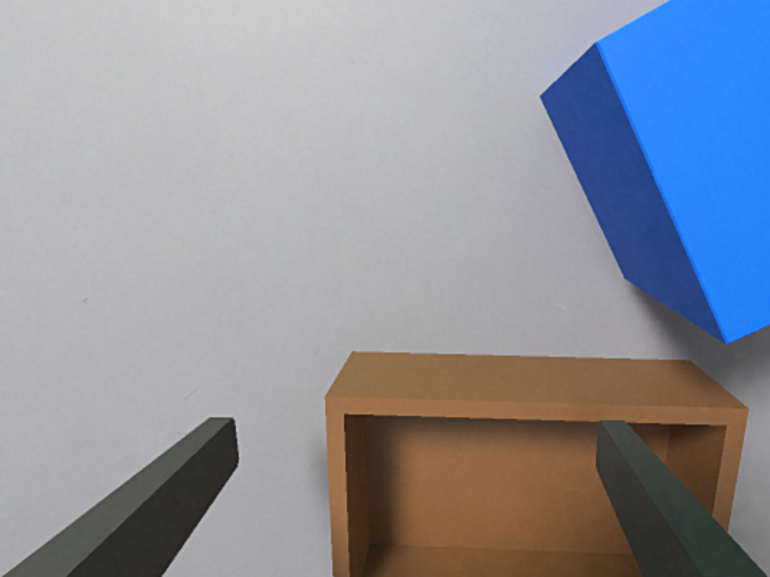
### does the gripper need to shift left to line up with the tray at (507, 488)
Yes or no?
no

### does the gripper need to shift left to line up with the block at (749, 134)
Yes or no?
no

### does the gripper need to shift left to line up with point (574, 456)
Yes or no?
no

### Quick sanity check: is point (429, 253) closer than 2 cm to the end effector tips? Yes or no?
no

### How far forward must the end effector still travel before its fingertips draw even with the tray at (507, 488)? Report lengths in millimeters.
36 mm in the pointing direction.

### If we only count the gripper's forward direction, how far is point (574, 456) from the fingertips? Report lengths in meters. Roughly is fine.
Point (574, 456): 0.04 m.

